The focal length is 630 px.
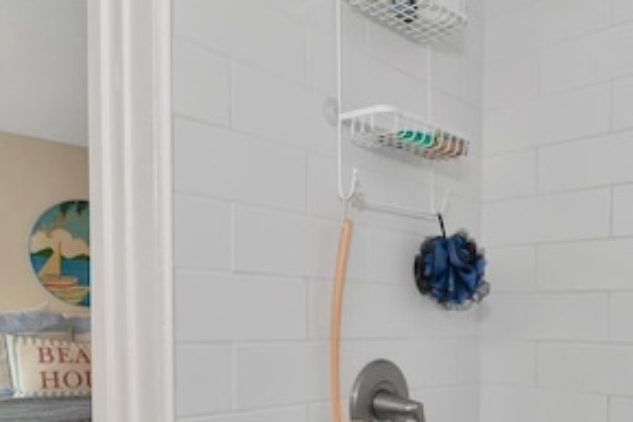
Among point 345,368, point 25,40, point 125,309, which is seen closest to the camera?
point 125,309

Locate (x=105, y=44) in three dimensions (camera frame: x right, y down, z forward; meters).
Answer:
(-0.30, -0.23, 0.94)

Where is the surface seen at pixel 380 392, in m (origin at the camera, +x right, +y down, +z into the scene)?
(0.12, 0.35, 1.16)

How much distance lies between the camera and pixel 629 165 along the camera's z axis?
4.15 ft

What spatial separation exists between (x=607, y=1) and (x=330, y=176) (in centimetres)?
72

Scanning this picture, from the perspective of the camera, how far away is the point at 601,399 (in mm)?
1251

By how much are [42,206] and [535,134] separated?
3.25 m

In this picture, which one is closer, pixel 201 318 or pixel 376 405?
pixel 201 318

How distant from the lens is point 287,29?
1.09 m

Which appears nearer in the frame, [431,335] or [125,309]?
[125,309]

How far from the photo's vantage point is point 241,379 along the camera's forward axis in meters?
0.95

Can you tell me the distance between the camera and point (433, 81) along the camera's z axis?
138cm

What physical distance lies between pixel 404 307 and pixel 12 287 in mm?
3105

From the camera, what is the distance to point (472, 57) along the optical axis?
1501mm

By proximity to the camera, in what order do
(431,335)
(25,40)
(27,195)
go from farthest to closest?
(27,195), (25,40), (431,335)

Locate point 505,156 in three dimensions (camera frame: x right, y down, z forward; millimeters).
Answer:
(438, -120, 1470)

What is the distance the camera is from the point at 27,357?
2.83 m

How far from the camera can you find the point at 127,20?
0.92 m

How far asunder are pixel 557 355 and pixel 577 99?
55 centimetres

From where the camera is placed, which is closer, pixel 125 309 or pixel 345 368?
pixel 125 309

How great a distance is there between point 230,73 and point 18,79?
2.43 metres

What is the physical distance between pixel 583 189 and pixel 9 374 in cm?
264

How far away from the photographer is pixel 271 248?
1.02 meters
